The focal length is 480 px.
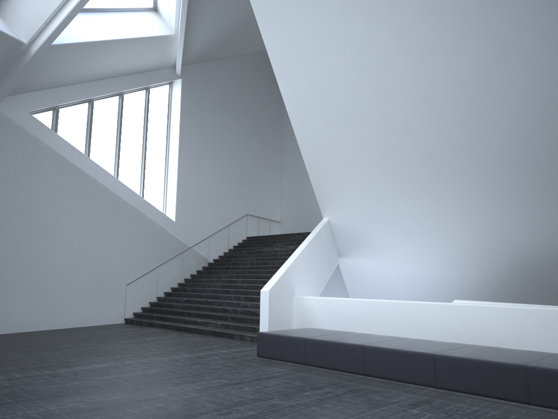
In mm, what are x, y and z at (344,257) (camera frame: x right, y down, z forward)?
(2540, 1844, 18691)

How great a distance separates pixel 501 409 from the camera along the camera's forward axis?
580 centimetres

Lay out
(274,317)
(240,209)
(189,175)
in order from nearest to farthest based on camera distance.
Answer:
(274,317) < (189,175) < (240,209)

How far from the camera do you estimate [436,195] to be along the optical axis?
503 inches

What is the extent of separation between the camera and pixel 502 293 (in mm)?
14105

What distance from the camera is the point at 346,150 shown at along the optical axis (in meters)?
13.8

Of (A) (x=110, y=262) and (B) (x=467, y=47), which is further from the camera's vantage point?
(A) (x=110, y=262)

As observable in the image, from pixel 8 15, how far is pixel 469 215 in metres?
12.3

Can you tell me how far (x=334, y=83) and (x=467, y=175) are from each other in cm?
393

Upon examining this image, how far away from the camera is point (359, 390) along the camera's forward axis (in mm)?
6740

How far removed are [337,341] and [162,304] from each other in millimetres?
10472

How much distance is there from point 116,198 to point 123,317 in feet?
13.2

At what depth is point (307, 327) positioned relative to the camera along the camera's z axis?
12937 millimetres

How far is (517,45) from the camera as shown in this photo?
856 centimetres

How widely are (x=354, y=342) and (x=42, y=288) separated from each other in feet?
33.0

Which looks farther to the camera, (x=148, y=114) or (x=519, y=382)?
(x=148, y=114)

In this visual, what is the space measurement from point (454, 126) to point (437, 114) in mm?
456

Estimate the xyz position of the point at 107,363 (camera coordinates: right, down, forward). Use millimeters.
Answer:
(-3045, 2726, 8558)

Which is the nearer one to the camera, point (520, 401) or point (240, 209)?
point (520, 401)

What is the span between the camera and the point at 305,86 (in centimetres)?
1286

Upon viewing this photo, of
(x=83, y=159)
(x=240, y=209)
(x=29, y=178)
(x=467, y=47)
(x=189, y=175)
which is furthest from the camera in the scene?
(x=240, y=209)

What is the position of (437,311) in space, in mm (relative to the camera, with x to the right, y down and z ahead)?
(3424, 2190, 10415)

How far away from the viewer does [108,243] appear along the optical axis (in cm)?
1589
